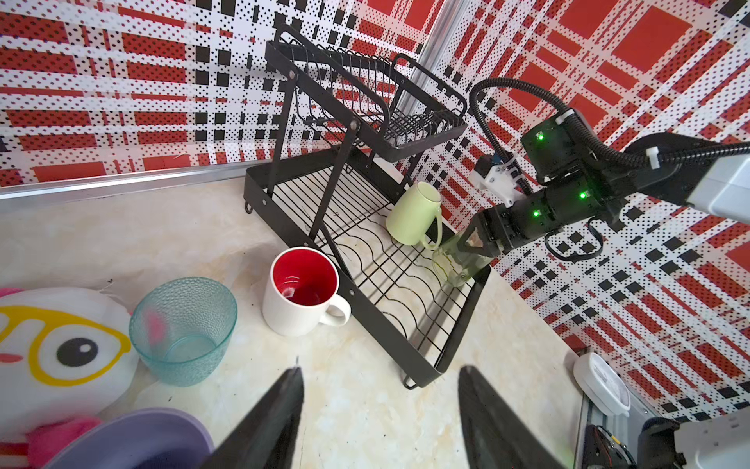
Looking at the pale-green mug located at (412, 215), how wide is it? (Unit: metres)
0.098 m.
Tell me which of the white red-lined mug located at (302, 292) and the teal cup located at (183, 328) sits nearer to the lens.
The teal cup.
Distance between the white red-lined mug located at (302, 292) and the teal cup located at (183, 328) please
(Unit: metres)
0.144 m.
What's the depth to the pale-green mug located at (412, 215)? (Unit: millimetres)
502 mm.
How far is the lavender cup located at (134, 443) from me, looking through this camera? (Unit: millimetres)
178 mm.
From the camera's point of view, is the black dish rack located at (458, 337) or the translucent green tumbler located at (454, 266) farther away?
The translucent green tumbler.
